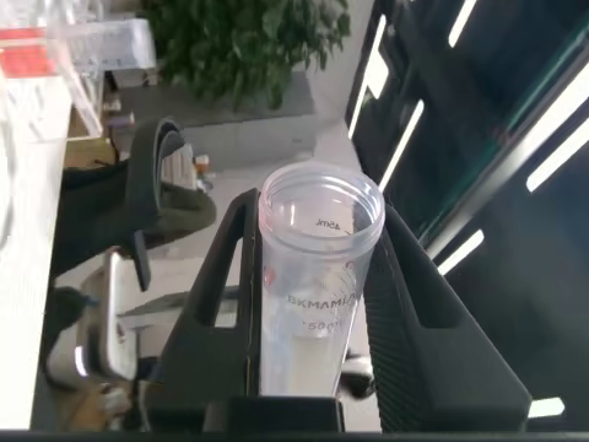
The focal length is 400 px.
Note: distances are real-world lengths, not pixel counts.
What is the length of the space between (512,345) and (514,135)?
2.106 metres

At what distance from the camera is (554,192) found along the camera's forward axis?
3299 mm

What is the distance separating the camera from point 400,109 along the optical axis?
453.1cm

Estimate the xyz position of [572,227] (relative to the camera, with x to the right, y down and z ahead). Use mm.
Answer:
(2204, 54, 3223)

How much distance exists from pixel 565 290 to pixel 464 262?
1051 millimetres

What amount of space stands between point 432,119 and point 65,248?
14.030ft

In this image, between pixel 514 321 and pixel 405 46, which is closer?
pixel 514 321

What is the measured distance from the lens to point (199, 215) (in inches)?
101.64

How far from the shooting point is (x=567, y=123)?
9.555 ft

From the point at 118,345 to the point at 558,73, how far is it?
3.200 m

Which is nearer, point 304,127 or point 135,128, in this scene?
point 135,128

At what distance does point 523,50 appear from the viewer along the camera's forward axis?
3172 mm

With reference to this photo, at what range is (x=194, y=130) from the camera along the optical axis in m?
3.207

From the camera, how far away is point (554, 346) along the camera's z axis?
141.10 inches

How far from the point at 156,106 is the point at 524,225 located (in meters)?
3.332

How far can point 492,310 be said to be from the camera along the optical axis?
408.9cm

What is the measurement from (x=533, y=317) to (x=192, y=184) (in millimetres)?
3261

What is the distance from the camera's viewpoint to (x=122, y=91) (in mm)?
3257

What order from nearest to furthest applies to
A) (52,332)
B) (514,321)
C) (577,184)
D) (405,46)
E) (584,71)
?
(52,332), (584,71), (577,184), (514,321), (405,46)

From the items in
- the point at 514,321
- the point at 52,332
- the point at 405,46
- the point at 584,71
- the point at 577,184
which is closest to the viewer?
the point at 52,332

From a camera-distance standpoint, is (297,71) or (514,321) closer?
(297,71)

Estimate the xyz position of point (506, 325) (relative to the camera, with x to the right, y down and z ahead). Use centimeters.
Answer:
(208.5, 103.6, 397.9)

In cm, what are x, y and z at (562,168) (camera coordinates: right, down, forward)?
(210.5, -40.9, 319.3)
